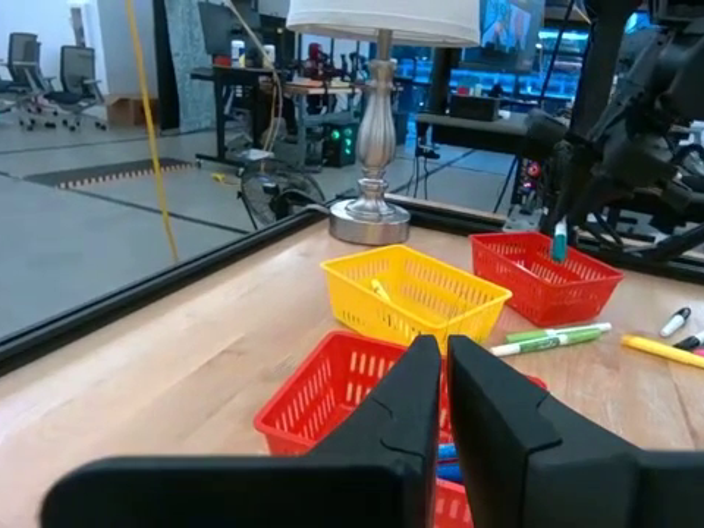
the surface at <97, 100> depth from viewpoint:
5.303 m.
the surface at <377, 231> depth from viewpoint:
0.705 m.
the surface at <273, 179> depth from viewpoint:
3.235 m.
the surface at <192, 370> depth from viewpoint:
0.398 m.
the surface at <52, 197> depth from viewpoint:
3.387 m.
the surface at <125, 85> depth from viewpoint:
5.346 m.
